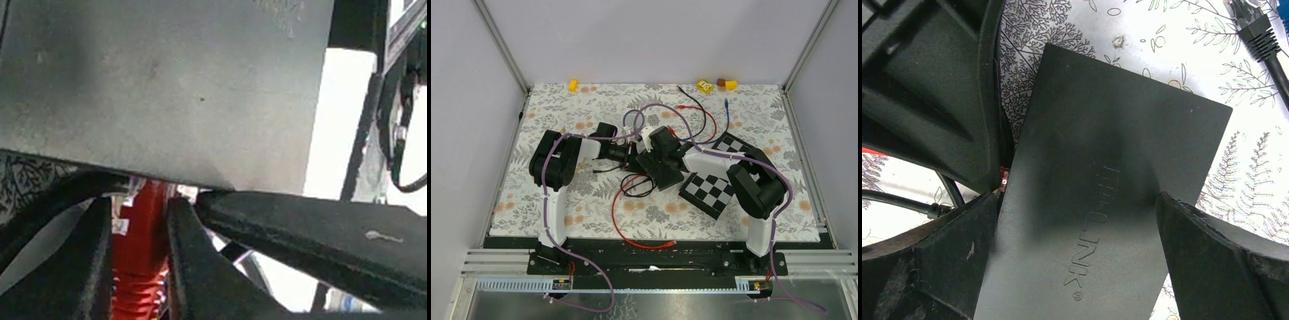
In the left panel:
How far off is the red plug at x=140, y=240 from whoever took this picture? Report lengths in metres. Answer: around 0.141 m
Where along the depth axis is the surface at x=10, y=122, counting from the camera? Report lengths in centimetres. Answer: around 8.0 cm
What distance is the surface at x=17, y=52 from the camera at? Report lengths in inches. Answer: around 3.1 in
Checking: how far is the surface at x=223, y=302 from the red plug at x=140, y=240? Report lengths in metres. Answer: around 0.056 m
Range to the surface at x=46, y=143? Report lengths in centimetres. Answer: around 8.8 cm
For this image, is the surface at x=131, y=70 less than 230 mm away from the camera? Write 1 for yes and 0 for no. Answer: 1
